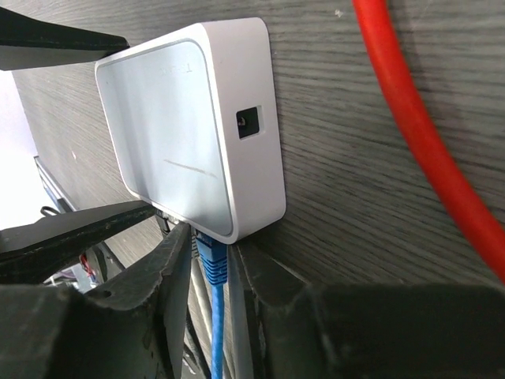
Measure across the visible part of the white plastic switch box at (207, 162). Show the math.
Physical size ≈ 6.9 cm
Edge pixels: (175, 31), (228, 243)
Size in the image = sqrt((228 - 175)^2 + (243 - 31)^2) = 219 px
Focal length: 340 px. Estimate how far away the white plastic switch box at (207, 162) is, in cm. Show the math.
Depth = focal length * physical size / size in the image = 340 * 6.9 / 219 = 10.7 cm
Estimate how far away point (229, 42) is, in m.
0.093
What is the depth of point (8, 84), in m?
0.638
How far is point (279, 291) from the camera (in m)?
0.074
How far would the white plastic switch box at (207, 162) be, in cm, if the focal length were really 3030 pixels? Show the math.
Depth = focal length * physical size / size in the image = 3030 * 6.9 / 219 = 95.5 cm
